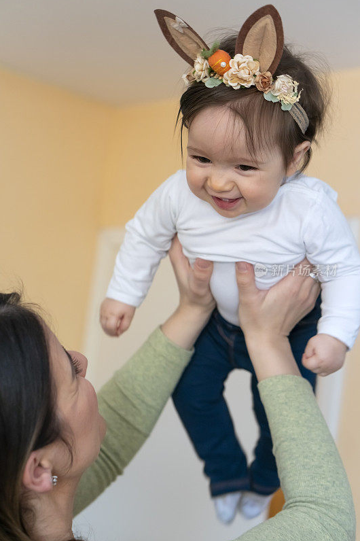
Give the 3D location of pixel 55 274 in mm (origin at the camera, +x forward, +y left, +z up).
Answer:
(2510, 489, -15)

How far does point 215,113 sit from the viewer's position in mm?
971

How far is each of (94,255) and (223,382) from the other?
1.42 metres

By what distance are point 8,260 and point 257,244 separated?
1.45 meters

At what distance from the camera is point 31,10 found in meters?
1.64

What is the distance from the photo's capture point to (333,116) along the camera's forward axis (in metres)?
1.83

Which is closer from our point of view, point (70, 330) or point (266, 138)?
point (266, 138)

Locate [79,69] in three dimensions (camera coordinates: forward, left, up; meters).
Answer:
(2.12, 0.33, 0.66)

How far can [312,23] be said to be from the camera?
1.52 m

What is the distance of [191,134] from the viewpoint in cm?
100

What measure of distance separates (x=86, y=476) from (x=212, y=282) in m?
0.41

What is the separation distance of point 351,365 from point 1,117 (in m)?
1.45

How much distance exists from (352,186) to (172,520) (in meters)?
1.22

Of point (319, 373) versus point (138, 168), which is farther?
point (138, 168)

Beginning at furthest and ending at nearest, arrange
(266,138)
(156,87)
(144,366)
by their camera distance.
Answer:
(156,87) → (144,366) → (266,138)

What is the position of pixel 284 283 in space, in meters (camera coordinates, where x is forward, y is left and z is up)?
(1.10, -0.18, -0.02)

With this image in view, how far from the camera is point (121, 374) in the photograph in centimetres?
120

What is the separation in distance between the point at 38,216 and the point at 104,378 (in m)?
0.67

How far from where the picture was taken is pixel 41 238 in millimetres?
2449

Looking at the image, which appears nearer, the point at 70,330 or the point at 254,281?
the point at 254,281

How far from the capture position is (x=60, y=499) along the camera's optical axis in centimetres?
88

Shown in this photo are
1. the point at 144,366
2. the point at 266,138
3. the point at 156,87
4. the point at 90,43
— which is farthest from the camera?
the point at 156,87

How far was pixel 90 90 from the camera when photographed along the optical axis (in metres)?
2.37
